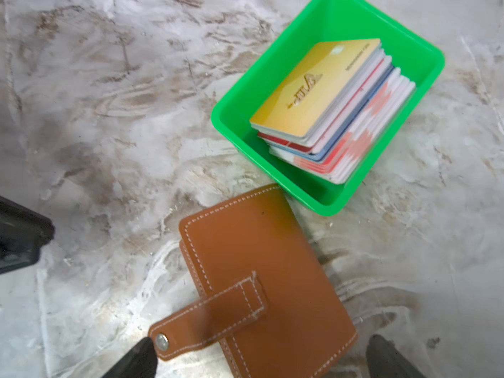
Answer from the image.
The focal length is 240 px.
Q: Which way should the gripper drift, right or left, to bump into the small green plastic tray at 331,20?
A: right
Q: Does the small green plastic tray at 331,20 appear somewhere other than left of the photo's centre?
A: yes
